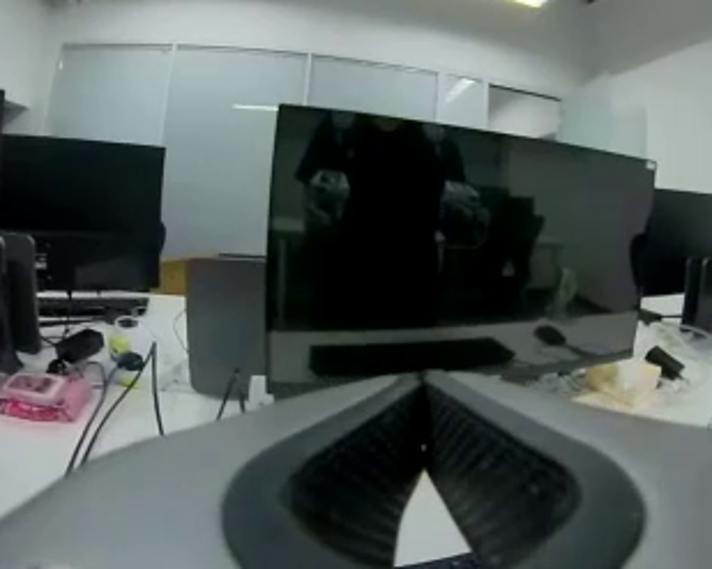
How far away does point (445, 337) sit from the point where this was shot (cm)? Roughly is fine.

Somewhere near 47 centimetres.

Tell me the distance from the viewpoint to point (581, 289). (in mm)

The depth is 472 millimetres.

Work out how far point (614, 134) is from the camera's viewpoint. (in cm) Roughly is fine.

213 centimetres.

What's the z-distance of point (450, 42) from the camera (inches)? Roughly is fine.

I'd say 101 inches.

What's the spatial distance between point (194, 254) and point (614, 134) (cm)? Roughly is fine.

Roughly 357 centimetres in a straight line.

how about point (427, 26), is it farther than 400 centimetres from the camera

nope

